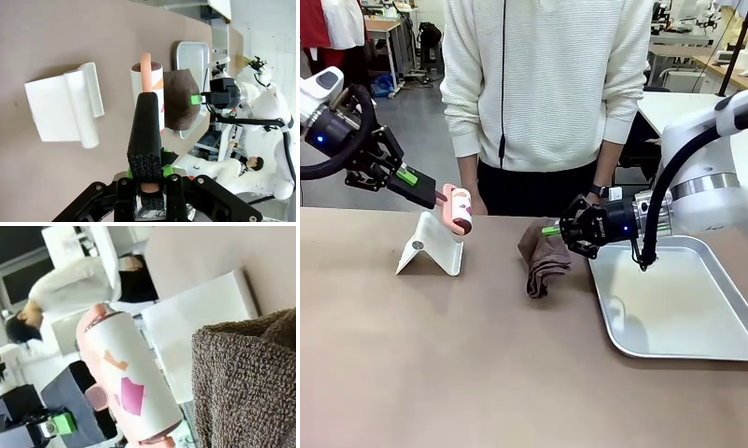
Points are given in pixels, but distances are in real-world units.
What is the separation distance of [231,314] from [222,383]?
21.5cm

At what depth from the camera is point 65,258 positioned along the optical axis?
4.876 metres

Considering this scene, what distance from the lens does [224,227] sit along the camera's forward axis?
0.341 meters

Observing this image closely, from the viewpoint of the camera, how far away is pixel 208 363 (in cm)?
13.2

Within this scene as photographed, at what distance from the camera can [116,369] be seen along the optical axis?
0.282 m

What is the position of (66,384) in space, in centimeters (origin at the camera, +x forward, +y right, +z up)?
(34.9, -7.8, -4.4)

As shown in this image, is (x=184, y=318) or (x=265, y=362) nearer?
(x=265, y=362)

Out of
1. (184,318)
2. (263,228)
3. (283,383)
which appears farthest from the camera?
(184,318)

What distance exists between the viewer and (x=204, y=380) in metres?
0.134

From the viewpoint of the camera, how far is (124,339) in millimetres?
285

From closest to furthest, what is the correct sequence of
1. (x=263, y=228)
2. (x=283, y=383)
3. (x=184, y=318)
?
(x=283, y=383) → (x=263, y=228) → (x=184, y=318)

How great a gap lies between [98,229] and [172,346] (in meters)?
1.362

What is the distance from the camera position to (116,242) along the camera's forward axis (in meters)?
1.505

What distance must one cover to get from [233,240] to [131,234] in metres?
1.347

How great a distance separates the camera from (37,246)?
5.505 meters

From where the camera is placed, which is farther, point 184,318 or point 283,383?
point 184,318

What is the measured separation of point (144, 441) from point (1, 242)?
577.2 centimetres

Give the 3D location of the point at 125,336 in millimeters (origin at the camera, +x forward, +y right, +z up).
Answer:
(287, -17, 1)

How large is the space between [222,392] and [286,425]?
25 mm

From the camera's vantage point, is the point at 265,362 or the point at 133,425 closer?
the point at 265,362

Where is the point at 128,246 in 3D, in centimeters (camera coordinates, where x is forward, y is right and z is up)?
(156.2, -8.5, 38.7)

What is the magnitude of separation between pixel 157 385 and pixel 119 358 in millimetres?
36

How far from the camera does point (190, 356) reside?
1.174ft
